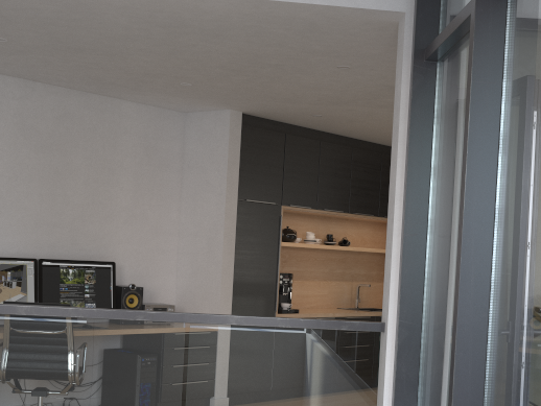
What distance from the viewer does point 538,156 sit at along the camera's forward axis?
2995mm

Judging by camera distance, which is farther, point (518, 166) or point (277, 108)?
point (277, 108)

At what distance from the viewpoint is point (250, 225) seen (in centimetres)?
863

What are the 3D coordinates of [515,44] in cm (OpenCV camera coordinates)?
(89, -58, 335)

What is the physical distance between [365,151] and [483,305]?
258 inches

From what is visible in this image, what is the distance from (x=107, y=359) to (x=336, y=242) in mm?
5992

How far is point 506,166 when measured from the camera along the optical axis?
3.36m

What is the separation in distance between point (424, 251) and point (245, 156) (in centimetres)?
410

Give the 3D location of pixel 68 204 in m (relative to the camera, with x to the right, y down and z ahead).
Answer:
(-1.68, 0.02, 7.90)

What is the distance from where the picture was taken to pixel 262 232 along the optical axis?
8753 millimetres

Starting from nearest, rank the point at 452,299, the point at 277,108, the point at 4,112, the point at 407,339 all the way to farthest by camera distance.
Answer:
the point at 452,299, the point at 407,339, the point at 4,112, the point at 277,108

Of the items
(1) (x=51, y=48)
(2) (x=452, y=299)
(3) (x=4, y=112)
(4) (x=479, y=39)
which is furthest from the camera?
(3) (x=4, y=112)

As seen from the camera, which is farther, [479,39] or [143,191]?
[143,191]

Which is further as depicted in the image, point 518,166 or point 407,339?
point 407,339

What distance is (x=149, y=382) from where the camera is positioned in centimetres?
474

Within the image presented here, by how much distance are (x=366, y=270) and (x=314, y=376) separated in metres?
6.21

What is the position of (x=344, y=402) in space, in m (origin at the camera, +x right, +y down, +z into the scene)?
(0.38, 1.04, 4.77)

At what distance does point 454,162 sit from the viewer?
4.19m

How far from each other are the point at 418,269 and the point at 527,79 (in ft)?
5.52

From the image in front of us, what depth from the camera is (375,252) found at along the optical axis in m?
10.6

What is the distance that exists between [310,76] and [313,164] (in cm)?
268

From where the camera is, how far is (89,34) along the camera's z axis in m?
5.86

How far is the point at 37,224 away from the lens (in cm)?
768
